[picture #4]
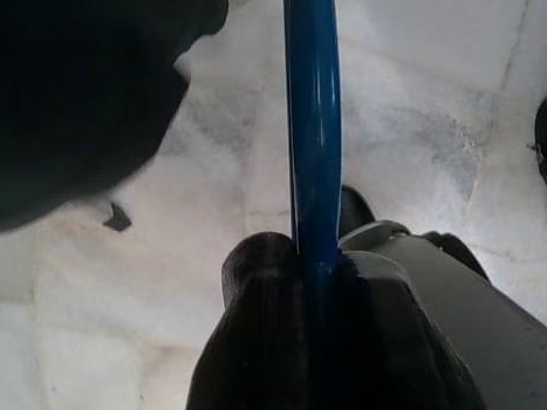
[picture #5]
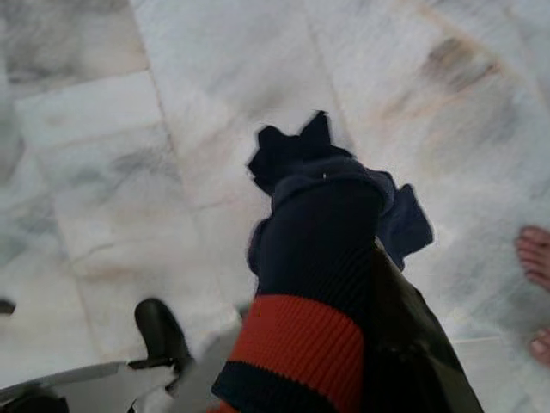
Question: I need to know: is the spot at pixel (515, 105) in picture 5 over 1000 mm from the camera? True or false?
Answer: False.

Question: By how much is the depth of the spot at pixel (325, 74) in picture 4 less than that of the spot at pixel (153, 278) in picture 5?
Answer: 584 mm.

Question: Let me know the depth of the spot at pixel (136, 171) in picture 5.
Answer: 681 mm.

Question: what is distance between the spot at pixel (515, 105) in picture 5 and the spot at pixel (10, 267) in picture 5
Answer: 1020 mm.

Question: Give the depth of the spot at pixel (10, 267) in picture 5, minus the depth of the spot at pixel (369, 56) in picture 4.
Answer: 125 mm.

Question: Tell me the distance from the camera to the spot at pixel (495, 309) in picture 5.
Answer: 611 mm.

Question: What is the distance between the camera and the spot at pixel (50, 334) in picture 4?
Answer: 665 mm.

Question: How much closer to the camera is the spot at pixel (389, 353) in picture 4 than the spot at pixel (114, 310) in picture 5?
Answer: 607 mm.

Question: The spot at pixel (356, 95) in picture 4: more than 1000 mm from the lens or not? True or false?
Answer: False.

